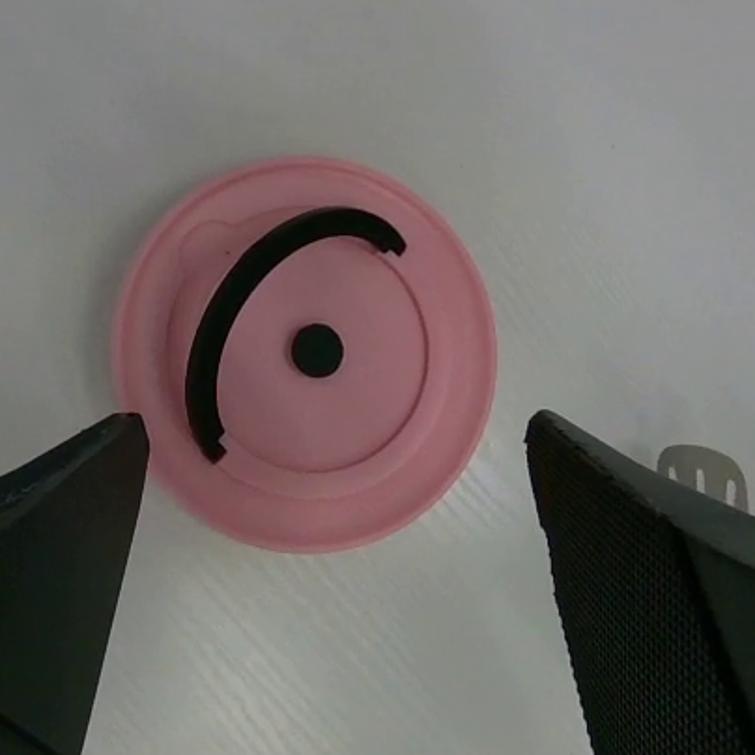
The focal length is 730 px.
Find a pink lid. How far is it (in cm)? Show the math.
Pixel: (305, 326)
Edges: (231, 172), (382, 535)
Size in the image = √((382 - 231)² + (535 - 172)²) = 393 px
True size ≈ 12.1 cm
Distance = focal length · true size / size in the image = 730 · 12.1 / 393 = 22.5 cm
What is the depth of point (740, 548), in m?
0.08
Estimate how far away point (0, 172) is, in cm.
22.0
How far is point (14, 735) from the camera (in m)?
0.09
